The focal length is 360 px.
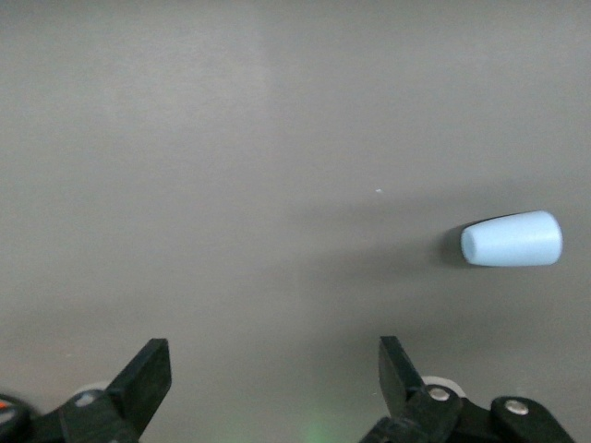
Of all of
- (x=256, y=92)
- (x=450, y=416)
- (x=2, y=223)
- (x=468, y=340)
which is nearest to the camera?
(x=450, y=416)

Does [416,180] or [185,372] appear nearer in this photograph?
[416,180]

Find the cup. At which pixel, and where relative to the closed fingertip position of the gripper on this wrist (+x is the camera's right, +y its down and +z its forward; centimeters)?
(512, 238), offset (30.1, -4.4, 31.8)

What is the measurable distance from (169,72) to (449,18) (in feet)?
1.232

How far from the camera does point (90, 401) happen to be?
10.6cm

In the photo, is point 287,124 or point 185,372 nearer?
point 287,124

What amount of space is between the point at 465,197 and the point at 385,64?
226mm

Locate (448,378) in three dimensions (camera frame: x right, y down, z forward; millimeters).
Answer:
(256, 262, 606)

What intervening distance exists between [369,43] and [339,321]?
1.339 feet

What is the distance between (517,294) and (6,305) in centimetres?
80.3

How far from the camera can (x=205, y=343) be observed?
22.61 inches

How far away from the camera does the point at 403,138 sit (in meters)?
0.504

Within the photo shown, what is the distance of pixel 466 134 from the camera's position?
0.506m

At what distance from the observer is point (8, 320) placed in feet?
1.816

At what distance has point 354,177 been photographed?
51.5cm

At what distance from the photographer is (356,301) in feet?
1.850

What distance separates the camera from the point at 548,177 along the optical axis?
1.726 feet

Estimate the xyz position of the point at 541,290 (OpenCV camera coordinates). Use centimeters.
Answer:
(39.3, 10.5, 57.2)
